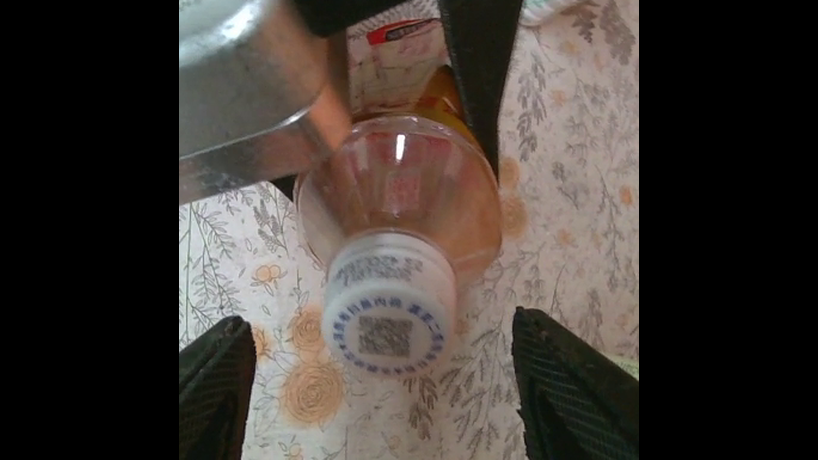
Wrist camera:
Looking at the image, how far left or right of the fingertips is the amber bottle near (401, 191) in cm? right: 0.5
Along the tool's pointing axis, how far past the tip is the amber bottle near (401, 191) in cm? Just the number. 3.6
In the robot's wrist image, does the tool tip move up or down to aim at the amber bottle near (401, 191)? up
